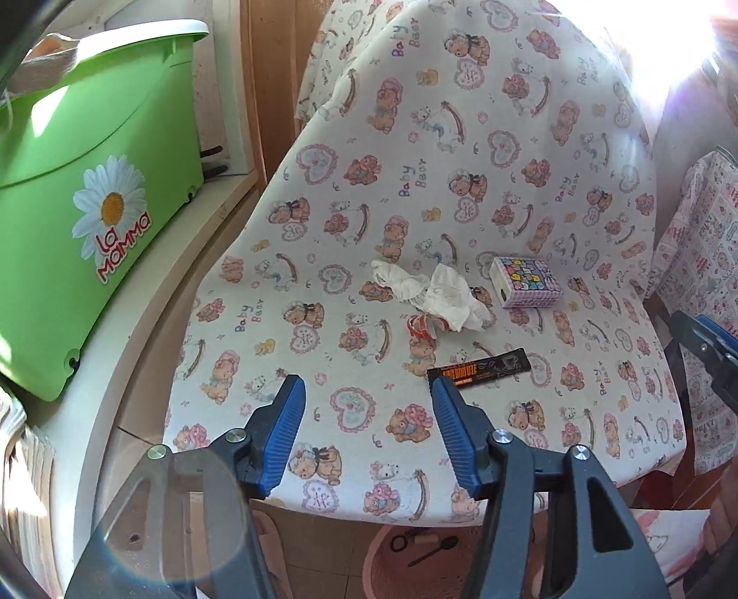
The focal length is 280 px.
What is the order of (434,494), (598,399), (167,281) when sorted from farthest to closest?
(167,281) → (598,399) → (434,494)

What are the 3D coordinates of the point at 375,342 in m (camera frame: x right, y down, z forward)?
(0.007, 0.029, 0.237)

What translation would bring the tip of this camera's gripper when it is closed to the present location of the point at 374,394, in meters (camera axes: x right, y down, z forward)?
(0.006, 0.031, 0.077)

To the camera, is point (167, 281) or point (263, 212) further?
point (167, 281)

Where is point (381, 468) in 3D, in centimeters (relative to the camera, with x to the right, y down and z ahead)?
(1.0, 11.0, 17.1)

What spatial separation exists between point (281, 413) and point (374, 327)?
0.164m

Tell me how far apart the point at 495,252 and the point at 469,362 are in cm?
13.8

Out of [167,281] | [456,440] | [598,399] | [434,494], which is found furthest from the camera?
[167,281]

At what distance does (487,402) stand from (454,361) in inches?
1.79

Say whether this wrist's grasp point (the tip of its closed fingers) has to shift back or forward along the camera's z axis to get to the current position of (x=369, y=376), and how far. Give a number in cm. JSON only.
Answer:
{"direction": "forward", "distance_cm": 8.6}

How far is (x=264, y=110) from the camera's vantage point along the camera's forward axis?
1.504 ft

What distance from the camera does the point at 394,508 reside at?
0.152 m

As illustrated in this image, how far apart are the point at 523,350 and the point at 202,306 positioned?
317 millimetres

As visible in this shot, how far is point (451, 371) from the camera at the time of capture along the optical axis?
212mm

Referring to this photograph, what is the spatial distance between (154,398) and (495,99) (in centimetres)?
44.0

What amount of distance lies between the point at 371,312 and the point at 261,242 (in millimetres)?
122

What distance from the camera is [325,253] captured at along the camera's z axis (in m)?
0.283

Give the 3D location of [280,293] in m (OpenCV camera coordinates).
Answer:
(-0.085, -0.014, 0.268)

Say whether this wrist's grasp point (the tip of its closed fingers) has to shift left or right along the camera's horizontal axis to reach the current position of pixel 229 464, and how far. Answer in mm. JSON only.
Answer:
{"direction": "left", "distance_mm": 37}

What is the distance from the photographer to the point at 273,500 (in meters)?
0.154

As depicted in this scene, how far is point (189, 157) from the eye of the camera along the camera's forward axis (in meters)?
0.304

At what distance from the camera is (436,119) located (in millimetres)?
195

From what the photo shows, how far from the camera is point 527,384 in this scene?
213 millimetres

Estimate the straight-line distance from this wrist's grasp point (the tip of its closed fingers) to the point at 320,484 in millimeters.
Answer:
95

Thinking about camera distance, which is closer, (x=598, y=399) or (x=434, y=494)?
(x=434, y=494)

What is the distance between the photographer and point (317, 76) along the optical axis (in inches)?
11.90

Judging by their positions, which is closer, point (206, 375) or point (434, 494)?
point (434, 494)
